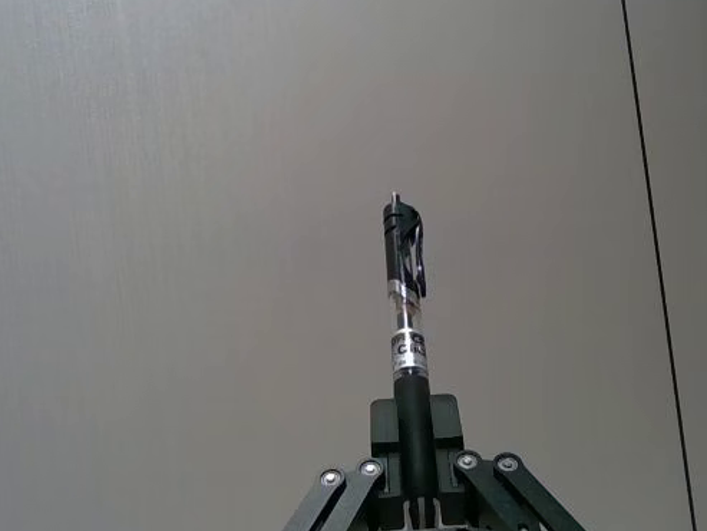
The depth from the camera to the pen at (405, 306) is 174 mm.
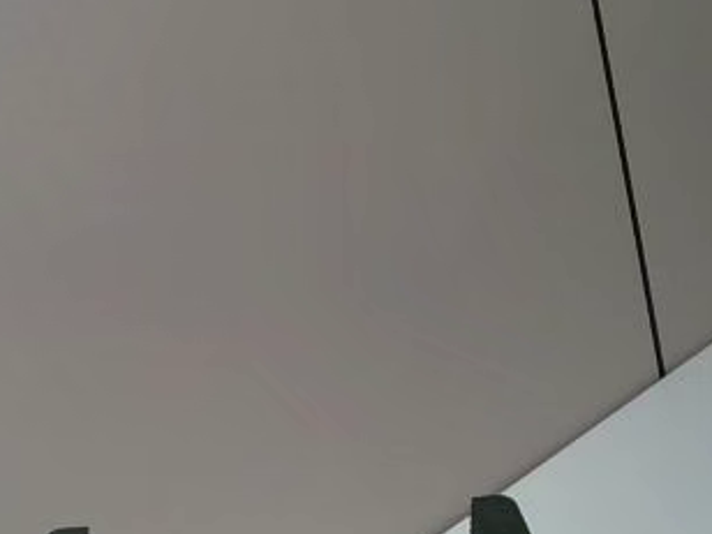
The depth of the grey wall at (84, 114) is 315 mm.
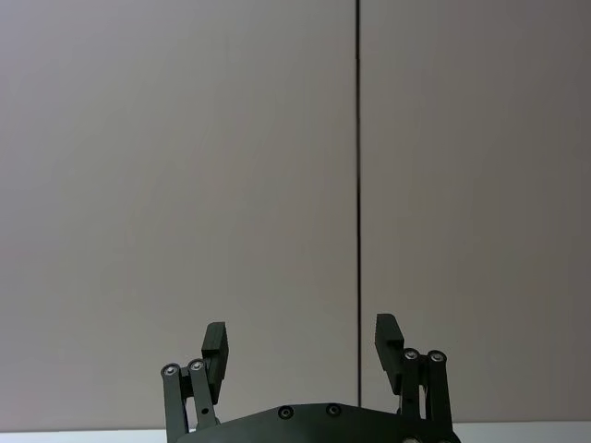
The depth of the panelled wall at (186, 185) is 369 mm.
